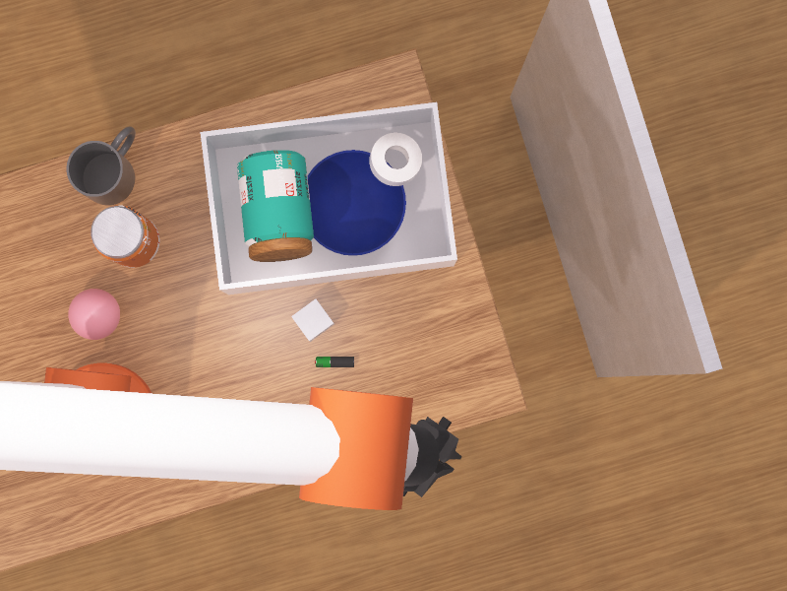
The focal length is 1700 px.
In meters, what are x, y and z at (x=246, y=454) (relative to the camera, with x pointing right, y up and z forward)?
(-0.143, -0.154, 1.650)

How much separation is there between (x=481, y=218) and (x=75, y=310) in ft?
3.365

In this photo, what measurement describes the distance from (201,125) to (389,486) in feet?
2.441

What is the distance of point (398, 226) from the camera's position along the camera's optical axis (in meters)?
2.203

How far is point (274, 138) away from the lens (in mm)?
2229

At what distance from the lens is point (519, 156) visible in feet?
9.958

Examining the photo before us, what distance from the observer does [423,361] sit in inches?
88.41

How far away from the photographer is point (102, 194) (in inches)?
84.71

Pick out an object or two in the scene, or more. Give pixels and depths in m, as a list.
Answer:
- ball [93,313]: 2.182 m
- mug [103,169]: 2.254 m

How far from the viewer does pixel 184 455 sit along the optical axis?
162.8cm

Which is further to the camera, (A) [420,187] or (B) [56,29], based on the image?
(B) [56,29]

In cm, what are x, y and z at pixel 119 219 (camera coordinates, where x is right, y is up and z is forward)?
(-34.0, 9.5, 211.3)

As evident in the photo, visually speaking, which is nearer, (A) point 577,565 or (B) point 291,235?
(B) point 291,235

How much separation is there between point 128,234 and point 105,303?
0.123m

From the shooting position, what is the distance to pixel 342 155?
2.214 meters

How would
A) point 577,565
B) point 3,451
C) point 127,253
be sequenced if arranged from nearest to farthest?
point 3,451 → point 127,253 → point 577,565

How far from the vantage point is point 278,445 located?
1662 millimetres

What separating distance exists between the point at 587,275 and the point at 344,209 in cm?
61.8
